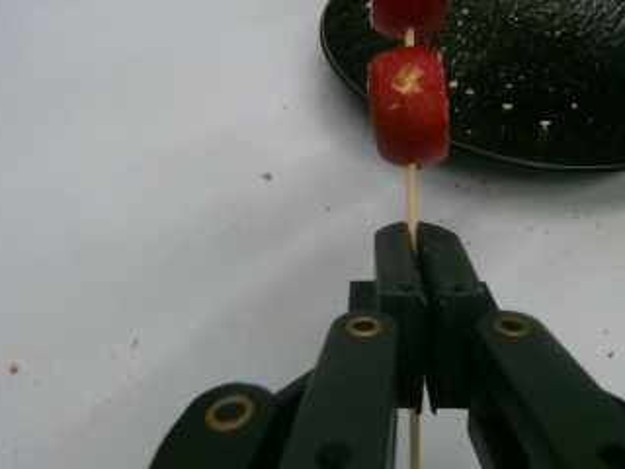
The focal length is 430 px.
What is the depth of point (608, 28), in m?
0.26
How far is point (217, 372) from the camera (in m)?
0.13
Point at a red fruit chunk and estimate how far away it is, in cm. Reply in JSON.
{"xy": [405, 81], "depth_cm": 8.3}
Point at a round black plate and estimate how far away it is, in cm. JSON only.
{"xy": [583, 83], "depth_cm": 22.6}
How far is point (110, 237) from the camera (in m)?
0.16
